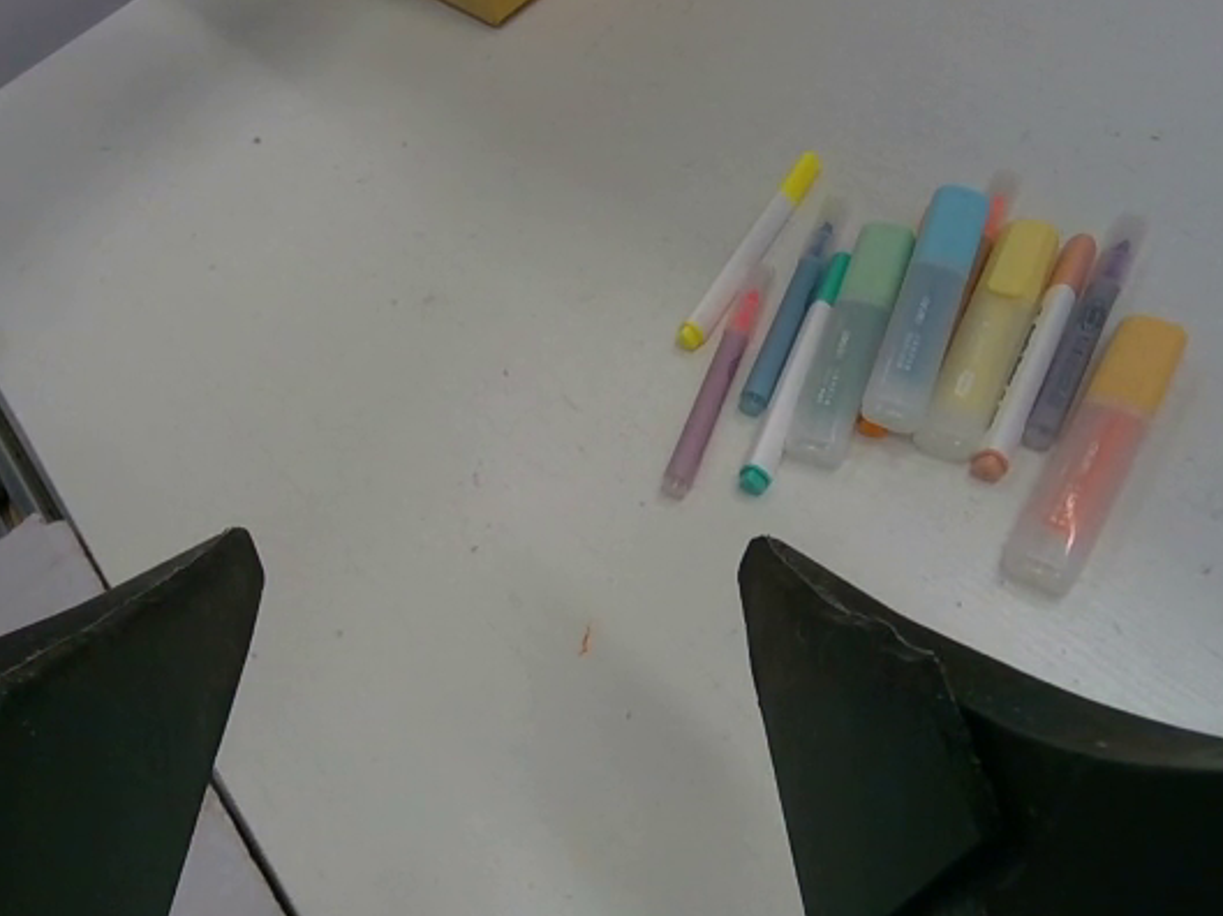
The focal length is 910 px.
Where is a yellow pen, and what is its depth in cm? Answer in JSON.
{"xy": [986, 348], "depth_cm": 35.5}
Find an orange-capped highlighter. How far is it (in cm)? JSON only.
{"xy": [1069, 510], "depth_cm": 31.5}
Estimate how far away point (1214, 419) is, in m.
0.332
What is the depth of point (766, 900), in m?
0.289
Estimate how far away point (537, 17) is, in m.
0.560
